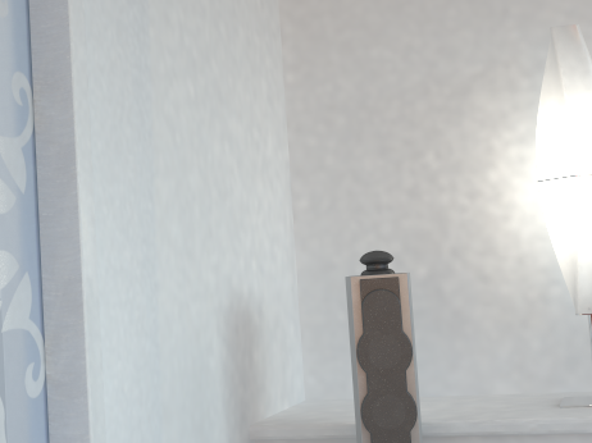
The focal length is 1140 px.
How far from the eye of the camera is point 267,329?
3.96 metres

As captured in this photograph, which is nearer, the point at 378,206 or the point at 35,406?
the point at 35,406

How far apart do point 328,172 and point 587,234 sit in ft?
3.50

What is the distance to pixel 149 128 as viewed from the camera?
3.12 meters

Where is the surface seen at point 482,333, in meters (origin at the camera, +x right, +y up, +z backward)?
(0.67, -0.40, -4.15)

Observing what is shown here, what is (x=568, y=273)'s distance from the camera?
376 cm

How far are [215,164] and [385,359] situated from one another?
0.83m

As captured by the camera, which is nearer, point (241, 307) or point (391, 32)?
point (241, 307)

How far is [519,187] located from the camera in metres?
4.12

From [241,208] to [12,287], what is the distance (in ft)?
4.40

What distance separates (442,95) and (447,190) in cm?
35

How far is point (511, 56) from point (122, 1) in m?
1.68

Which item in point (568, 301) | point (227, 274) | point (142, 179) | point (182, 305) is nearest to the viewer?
point (142, 179)

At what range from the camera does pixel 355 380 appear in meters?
3.38

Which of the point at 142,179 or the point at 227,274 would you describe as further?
the point at 227,274

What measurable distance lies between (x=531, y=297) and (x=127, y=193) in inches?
68.9

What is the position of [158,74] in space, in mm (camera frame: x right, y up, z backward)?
(-391, 416, -3204)

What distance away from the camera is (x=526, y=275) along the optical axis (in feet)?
13.5

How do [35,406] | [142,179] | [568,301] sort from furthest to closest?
[568,301] → [142,179] → [35,406]

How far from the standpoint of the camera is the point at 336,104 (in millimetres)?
4322

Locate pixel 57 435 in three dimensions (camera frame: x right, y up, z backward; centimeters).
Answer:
(-55, -50, -265)

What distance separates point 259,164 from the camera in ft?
13.2

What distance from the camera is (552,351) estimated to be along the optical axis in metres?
4.07
